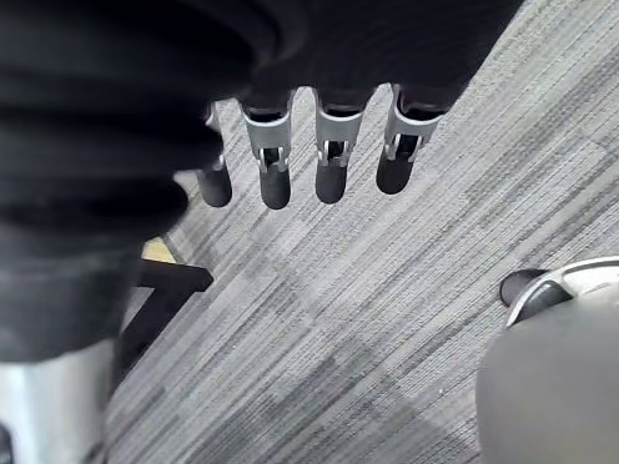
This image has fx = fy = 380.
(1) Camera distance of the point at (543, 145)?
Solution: About 0.595 m
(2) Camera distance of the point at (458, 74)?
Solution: About 0.085 m
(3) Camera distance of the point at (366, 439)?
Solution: About 0.610 m
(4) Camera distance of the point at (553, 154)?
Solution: About 0.588 m
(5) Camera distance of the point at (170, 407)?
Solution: About 0.778 m
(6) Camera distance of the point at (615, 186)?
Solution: About 0.554 m
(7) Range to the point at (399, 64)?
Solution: About 0.078 m
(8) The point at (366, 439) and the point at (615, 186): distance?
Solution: About 0.512 m
